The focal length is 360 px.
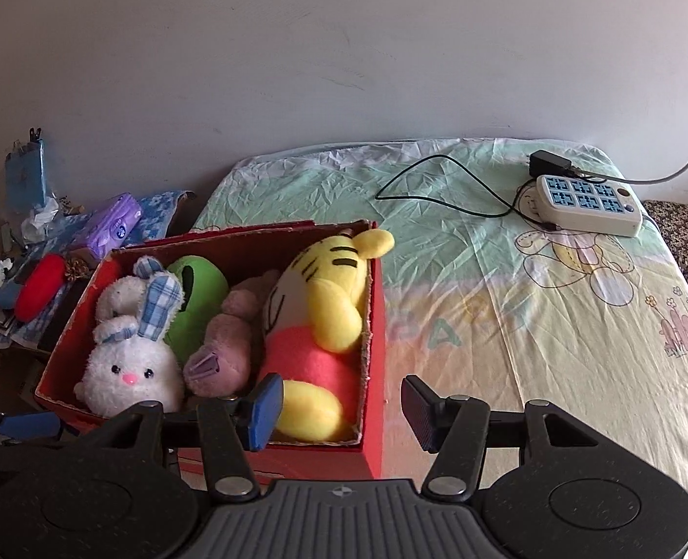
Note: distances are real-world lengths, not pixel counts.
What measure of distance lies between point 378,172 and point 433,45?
0.857 ft

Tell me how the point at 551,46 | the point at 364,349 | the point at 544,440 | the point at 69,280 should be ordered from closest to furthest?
1. the point at 544,440
2. the point at 364,349
3. the point at 551,46
4. the point at 69,280

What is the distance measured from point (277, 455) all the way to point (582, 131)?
0.78 meters

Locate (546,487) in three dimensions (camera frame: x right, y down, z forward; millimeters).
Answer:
(37, 37, 50)

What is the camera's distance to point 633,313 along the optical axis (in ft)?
1.10

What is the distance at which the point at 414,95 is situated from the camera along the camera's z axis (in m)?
0.61

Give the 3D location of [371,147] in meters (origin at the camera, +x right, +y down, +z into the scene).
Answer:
(0.051, -0.252, 0.662)

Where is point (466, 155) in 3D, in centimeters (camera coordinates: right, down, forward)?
(21.5, -22.1, 59.4)

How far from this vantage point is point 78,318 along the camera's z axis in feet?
0.97

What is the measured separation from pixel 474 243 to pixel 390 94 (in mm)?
348

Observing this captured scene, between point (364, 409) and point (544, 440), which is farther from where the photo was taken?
point (364, 409)

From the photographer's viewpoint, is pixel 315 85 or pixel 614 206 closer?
pixel 614 206

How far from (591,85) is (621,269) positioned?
405mm

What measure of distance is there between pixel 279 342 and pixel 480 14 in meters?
0.62

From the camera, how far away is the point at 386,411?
324 millimetres

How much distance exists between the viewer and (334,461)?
0.19m

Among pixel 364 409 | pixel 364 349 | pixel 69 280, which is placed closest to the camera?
pixel 364 409

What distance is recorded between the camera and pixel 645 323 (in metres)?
0.32

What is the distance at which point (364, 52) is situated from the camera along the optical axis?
56.2 centimetres

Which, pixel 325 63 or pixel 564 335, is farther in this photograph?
pixel 325 63

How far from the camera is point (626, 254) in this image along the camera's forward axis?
0.40m

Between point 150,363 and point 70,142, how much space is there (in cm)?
88.4

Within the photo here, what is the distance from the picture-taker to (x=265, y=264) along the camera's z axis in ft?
1.13
